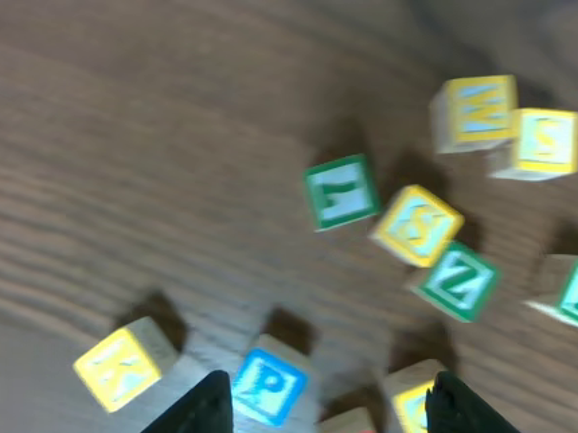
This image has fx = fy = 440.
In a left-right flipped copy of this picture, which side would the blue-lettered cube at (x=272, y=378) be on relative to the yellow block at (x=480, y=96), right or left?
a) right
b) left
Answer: a
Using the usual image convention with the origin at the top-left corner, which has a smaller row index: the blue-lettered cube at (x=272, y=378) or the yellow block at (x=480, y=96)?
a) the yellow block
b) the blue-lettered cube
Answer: a
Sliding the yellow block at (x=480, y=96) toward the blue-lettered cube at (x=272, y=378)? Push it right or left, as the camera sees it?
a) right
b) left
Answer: b
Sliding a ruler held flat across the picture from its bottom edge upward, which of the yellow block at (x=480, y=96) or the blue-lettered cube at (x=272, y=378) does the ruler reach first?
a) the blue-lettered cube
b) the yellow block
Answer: a
